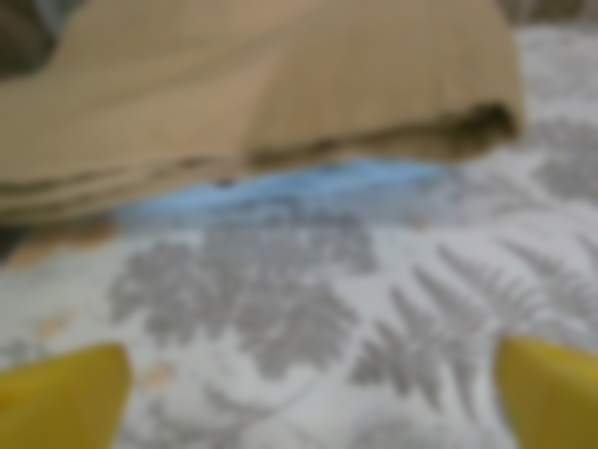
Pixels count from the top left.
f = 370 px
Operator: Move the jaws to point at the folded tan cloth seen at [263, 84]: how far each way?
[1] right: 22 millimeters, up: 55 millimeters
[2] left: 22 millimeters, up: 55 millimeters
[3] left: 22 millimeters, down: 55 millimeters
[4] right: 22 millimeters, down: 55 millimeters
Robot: [2] left: 22 millimeters, up: 55 millimeters
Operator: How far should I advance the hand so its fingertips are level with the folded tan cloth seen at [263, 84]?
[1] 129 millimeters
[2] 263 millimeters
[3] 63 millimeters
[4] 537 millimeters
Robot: [1] 129 millimeters
